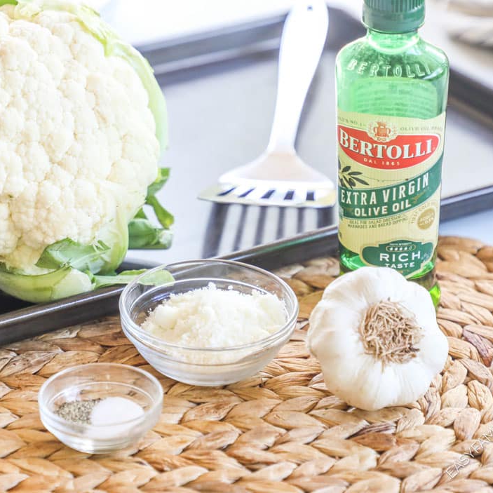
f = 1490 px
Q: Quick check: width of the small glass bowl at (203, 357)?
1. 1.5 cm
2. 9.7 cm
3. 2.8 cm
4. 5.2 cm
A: 2. 9.7 cm
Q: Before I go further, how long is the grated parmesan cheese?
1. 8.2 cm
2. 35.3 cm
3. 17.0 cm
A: 1. 8.2 cm
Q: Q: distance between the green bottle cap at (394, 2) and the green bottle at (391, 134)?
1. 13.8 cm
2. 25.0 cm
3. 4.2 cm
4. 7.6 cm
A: 4. 7.6 cm
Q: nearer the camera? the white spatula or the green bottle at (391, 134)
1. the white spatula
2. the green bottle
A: 2. the green bottle
